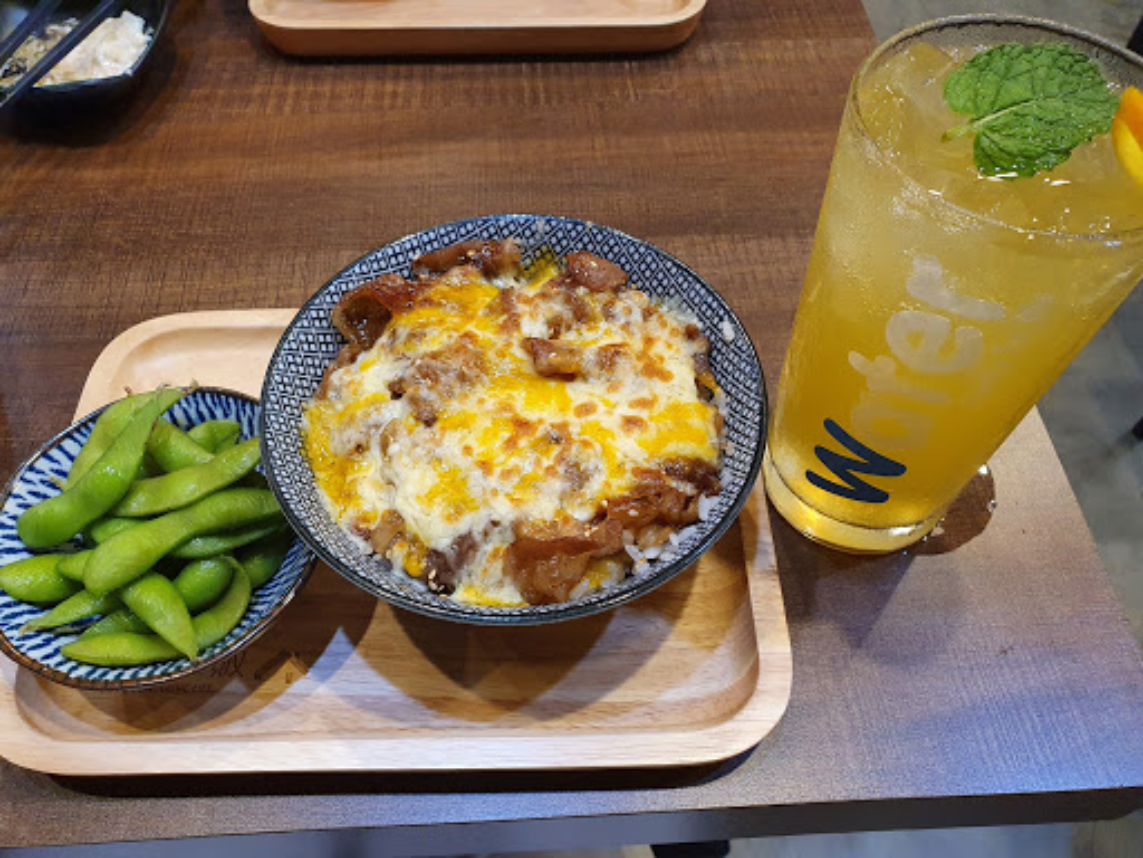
Q1. How wide does the mint sprig measure in cm? A rough figure will do. Say it as you would aloud.
A1. Three centimetres.

Q2. Roughly how far is the mint sprig near (1028, 106) from the green soybean pod near (173, 535) in the actual scene in cm? A rough figure will do. Say it as you would aloud.
A2. Twenty-six centimetres.

Q3. The green soybean pod near (173, 535) length in cm? A rough figure will do. Say it as you would aloud.
A3. Six centimetres.

